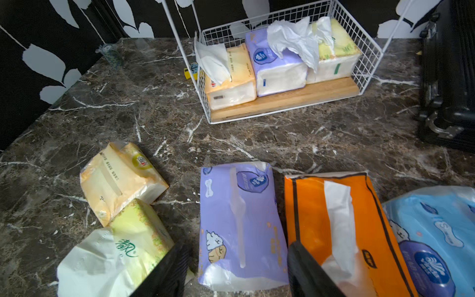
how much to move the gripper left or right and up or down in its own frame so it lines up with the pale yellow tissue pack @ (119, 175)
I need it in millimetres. Left 175 mm and down 53 mm.
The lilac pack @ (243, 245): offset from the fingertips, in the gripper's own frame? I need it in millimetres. Right 8 mm, down 72 mm and forward 53 mm.
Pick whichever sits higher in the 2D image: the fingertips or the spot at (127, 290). The fingertips.
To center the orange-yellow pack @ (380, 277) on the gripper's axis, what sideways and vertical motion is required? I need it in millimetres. Right 114 mm and down 53 mm.
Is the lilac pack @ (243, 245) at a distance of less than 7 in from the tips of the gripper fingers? Yes.
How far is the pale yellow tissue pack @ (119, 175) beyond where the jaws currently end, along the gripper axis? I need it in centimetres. 14.5 cm.
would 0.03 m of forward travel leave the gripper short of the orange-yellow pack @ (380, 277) No.
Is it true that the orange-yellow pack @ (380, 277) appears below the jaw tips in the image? Yes.
